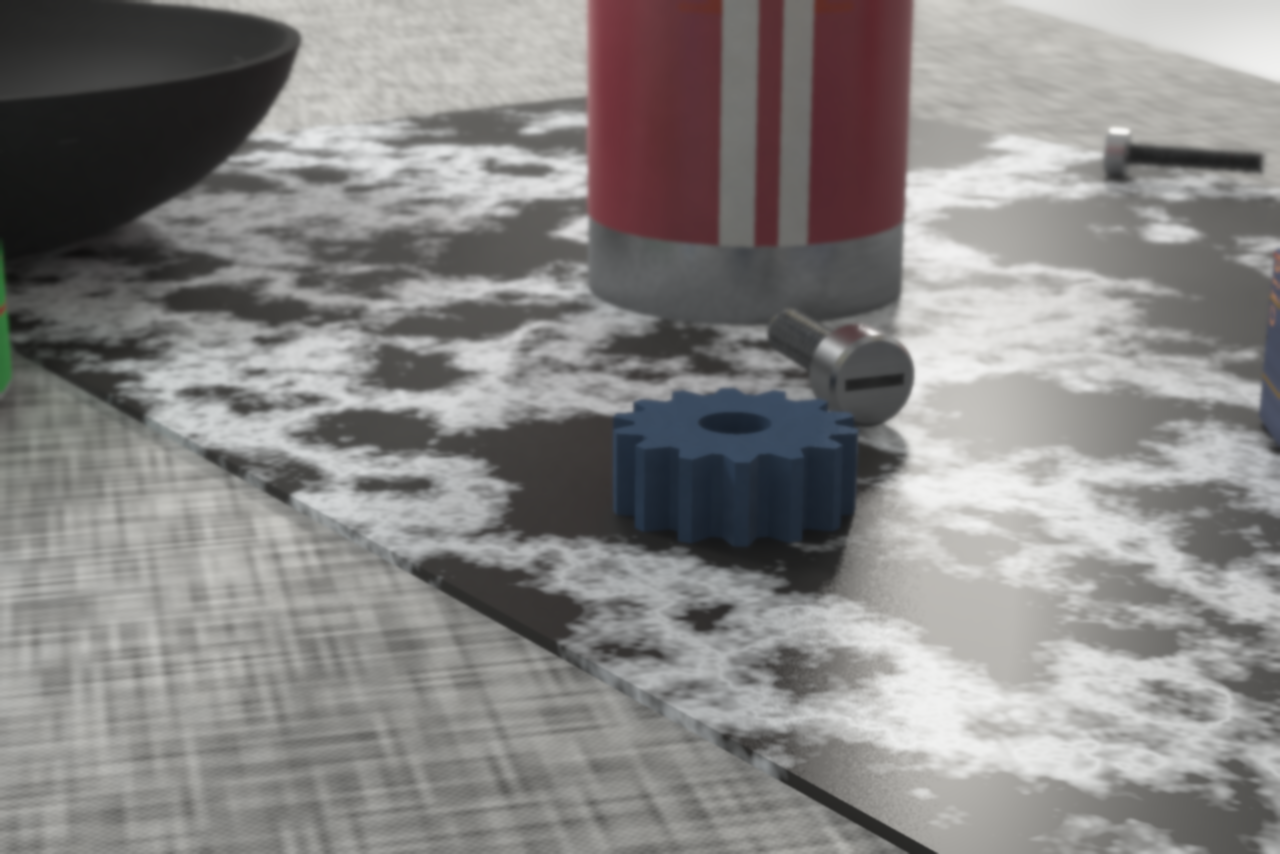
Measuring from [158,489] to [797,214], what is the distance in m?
0.135

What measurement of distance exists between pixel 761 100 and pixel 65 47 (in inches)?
8.72

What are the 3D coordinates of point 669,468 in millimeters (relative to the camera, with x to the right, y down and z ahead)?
(4, 6, 302)

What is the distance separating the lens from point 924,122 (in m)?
0.615

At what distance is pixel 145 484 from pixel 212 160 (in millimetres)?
144

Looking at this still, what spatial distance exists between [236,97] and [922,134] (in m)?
0.222

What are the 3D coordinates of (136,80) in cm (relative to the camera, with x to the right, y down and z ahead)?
(-12.2, -8.4, 53.2)

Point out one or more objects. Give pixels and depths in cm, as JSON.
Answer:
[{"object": "bolt", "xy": [847, 365], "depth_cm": 34.4}]

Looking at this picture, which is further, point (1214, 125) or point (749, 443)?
point (1214, 125)

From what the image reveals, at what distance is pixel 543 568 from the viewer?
291 mm

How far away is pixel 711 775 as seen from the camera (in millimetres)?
238

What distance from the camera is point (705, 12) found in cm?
39.1

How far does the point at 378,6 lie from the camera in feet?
2.864

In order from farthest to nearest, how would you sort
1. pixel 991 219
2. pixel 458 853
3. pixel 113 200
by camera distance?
1. pixel 991 219
2. pixel 113 200
3. pixel 458 853

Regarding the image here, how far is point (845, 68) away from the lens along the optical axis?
397 millimetres

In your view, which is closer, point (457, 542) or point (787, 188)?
point (457, 542)

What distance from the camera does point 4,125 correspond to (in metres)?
0.403

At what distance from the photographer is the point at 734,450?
300 millimetres
